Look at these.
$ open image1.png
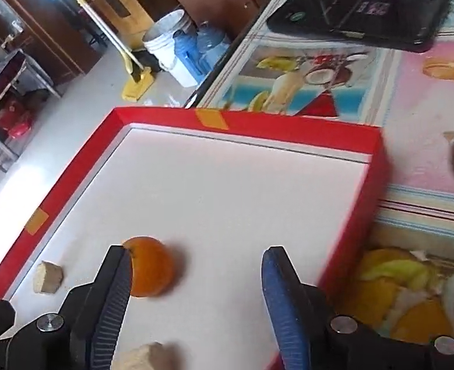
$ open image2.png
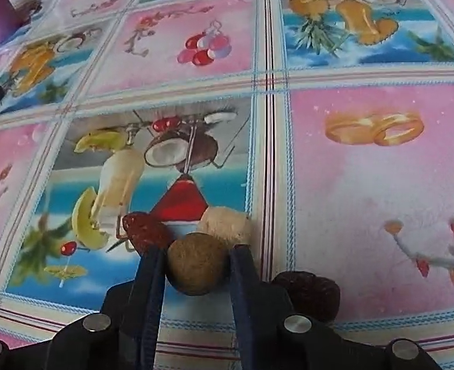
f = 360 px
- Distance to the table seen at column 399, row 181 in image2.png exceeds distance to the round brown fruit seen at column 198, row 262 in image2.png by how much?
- 34 mm
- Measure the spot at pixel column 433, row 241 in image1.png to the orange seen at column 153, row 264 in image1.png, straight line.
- 144 mm
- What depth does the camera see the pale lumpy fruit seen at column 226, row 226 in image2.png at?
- 140 mm
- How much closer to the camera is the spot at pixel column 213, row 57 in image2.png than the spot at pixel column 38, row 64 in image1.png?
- 3044 mm
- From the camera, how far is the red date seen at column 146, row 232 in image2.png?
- 149 mm
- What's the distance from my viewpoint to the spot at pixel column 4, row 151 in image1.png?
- 3046 mm
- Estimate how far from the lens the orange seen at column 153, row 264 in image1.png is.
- 186 mm
